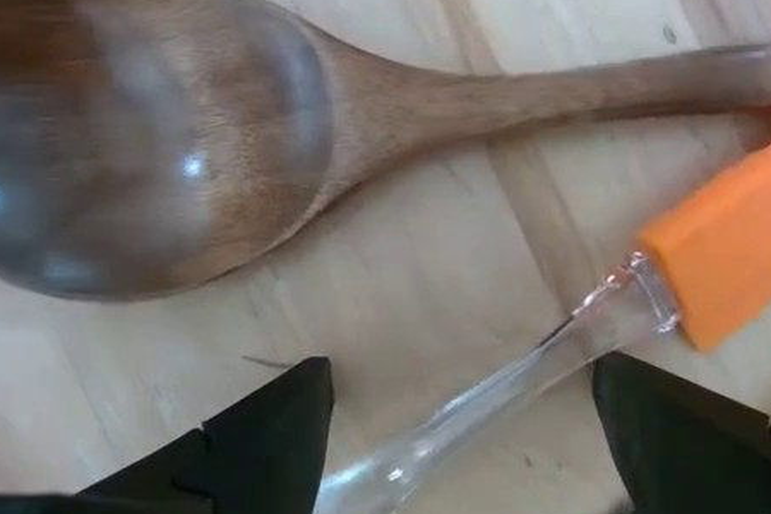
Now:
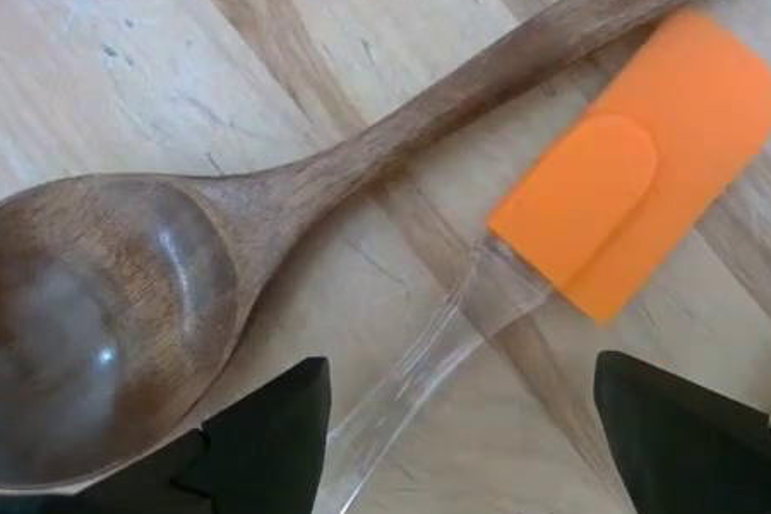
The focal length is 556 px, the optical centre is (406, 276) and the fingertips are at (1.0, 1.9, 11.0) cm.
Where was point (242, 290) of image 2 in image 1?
[329, 176]
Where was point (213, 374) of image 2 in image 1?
[264, 247]
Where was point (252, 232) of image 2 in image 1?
[369, 121]
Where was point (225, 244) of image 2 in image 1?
[333, 120]
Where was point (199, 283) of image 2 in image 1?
[282, 148]
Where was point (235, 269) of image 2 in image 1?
[332, 151]
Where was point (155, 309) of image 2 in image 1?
[218, 153]
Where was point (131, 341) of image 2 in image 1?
[178, 176]
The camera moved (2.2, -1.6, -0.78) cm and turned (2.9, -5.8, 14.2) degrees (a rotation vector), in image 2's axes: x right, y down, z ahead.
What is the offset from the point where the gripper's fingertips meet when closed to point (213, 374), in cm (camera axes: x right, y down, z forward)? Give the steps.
Match in image 1: (264, 247)
Lens distortion: small
Without the rotation = (264, 247) rotated by (-2.9, 5.8, -14.2) degrees = (323, 303)
Shift in x = 323 − 213 = 110 px
Pixels from centre = 323 − 406 = -83 px
Depth = (focal length × move right − pixels from centre × move ahead) / shift = (556 × 2.2 − (-83) × (-0.78)) / 110 = (1223.2 − 64.74) / 110 = 1158.46 / 110 = 10.5 cm
Right of the camera = (x − centre x) × depth / focal length = (213 − 406) × 10.5 / 556 = -3.6 cm
Down from the camera = (y − centre y) × depth / focal length = (374 − 276) × 10.5 / 556 = 1.9 cm
From the fingertips = (right, down, depth) − fingertips = (-3.6, 1.9, 10.5) − (1.0, 1.9, 11.0) = (-4.6, 0.0, -0.5) cm
Would the fingertips close on that exact spot? maybe
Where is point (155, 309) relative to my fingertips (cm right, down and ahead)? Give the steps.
Match in image 1: (218, 153)
Lens distortion: small
Without the rotation = (218, 153) rotated by (-2.9, 5.8, -14.2) degrees = (260, 226)
Shift in x = 260 − 155 = 105 px
Pixels from centre = 260 − 406 = -146 px
Depth = (focal length × move right − pixels from centre × move ahead) / shift = (556 × 2.2 − (-146) × (-0.78)) / 105 = (1223.2 − 113.88) / 105 = 1109.32 / 105 = 10.6 cm
Right of the camera = (x − centre x) × depth / focal length = (155 − 406) × 10.6 / 556 = -4.8 cm
Down from the camera = (y − centre y) × depth / focal length = (309 − 276) × 10.6 / 556 = 0.6 cm
From the fingertips = (right, down, depth) − fingertips = (-4.8, 0.6, 10.6) − (1.0, 1.9, 11.0) = (-5.8, -1.3, -0.4) cm
Would the fingertips close on that exact spot? no
